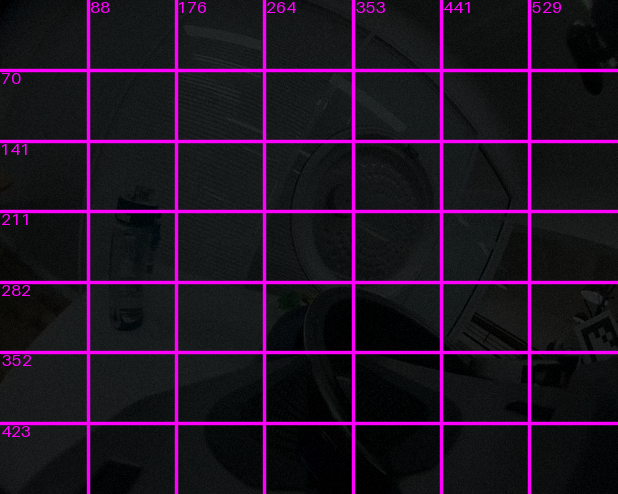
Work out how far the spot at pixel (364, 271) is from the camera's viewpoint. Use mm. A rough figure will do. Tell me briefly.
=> I'd estimate 268 mm.
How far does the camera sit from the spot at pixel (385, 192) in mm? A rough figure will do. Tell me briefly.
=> That's 253 mm.
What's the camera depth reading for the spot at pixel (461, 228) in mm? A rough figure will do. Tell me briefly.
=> Approximately 1233 mm.
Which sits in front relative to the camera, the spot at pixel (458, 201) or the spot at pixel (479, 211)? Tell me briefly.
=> Looks like the spot at pixel (458, 201).
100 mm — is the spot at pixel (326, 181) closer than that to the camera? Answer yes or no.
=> No
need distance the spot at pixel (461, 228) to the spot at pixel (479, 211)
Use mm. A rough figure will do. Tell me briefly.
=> The distance is about 320 mm.
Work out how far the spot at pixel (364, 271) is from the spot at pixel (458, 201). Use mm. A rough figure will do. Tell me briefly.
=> Estimated: 1345 mm.
